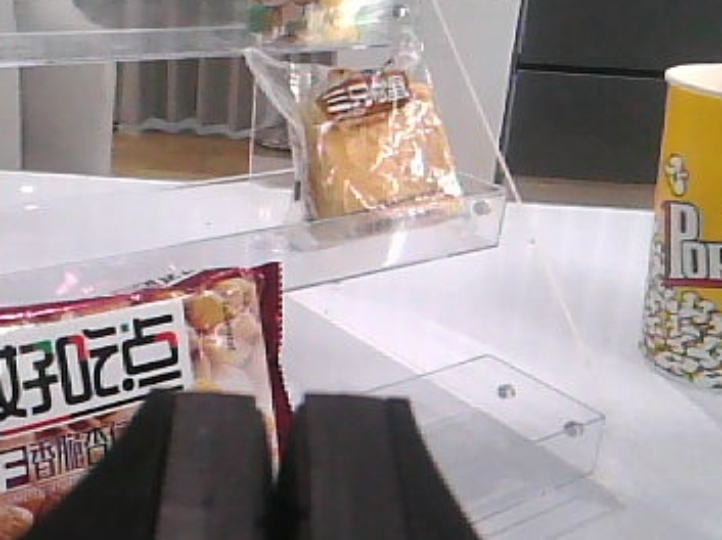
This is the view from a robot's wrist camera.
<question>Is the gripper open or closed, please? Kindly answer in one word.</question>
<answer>Closed</answer>
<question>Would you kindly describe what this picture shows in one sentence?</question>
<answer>A dark gripper is in front of a clear tiered display stand holding packaged snacks on a white table, with a yellow popcorn bucket off to the right.</answer>
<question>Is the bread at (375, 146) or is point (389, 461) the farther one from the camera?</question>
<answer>bread at (375, 146)</answer>
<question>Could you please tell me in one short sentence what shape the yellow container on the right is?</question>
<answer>It is shaped like a round cup or bucket that narrows towards the bottom.</answer>
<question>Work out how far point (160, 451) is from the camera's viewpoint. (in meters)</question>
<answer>0.097</answer>
